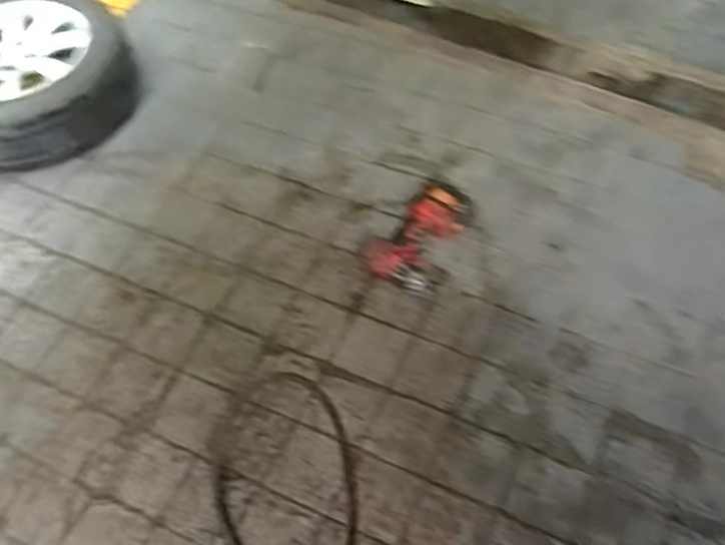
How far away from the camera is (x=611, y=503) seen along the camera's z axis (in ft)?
4.67

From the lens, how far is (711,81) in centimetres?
202.5

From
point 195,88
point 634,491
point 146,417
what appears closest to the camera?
point 634,491

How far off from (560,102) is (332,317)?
3.099 feet

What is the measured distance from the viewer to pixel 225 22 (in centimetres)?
226.3

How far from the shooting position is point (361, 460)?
4.884ft

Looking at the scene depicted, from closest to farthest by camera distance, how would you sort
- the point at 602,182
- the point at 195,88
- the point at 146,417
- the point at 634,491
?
the point at 634,491
the point at 146,417
the point at 602,182
the point at 195,88

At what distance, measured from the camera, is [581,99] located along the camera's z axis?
2.04 meters

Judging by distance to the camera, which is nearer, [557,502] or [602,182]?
[557,502]

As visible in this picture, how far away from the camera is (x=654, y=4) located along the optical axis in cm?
215.3

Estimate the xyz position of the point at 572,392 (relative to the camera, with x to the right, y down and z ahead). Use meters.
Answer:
(0.453, 0.259, 1.549)

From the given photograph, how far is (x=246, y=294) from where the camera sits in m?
1.71

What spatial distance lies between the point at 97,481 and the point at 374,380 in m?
0.62

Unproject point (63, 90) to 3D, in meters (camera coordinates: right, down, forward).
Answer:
(-0.814, -0.495, 1.953)

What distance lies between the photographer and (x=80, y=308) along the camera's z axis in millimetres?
1759

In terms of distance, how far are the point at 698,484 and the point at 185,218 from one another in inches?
53.07

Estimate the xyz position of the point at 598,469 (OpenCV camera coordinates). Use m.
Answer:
(0.480, 0.401, 1.459)

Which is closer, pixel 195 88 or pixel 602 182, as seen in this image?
pixel 602 182

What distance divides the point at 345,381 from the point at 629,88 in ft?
4.01

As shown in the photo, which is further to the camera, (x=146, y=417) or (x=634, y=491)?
(x=146, y=417)

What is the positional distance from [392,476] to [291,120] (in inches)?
41.97

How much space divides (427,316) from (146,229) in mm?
772

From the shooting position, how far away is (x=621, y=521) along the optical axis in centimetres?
140.1
